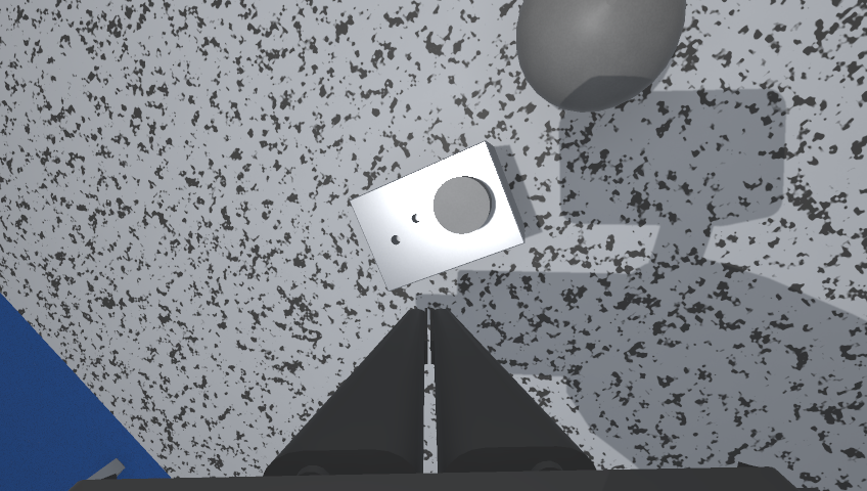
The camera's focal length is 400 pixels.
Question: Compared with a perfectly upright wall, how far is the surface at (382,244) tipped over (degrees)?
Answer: 90 degrees

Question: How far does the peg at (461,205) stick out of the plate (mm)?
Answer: 12 millimeters

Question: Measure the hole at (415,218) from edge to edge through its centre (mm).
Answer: 4 millimeters

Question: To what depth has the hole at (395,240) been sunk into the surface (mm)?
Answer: 8 millimeters

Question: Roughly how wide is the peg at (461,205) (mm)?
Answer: 24 millimeters

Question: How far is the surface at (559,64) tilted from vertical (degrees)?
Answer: 42 degrees

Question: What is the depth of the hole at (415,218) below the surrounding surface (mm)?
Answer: 6 millimeters

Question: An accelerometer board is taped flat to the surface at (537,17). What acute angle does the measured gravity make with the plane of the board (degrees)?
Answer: 40 degrees

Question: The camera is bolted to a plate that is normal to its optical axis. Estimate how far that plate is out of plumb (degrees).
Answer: 73 degrees

